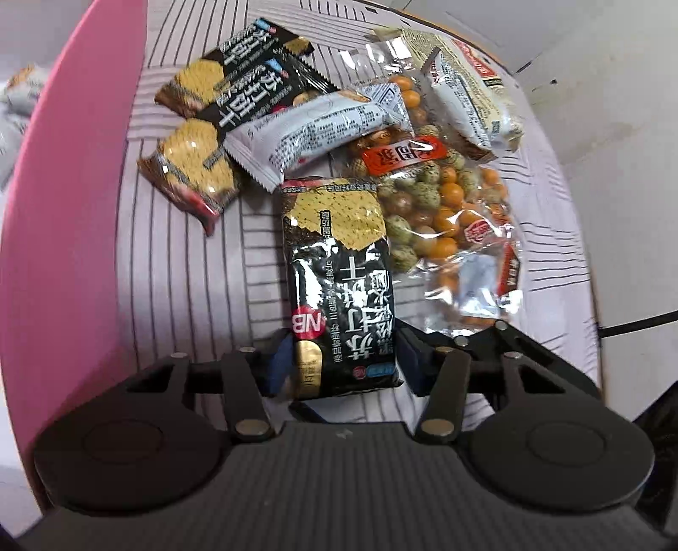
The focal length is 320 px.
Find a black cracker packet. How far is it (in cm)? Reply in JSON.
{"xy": [340, 285], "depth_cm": 15.0}
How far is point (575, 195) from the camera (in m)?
1.234
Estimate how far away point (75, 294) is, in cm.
6.9
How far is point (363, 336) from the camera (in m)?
0.150
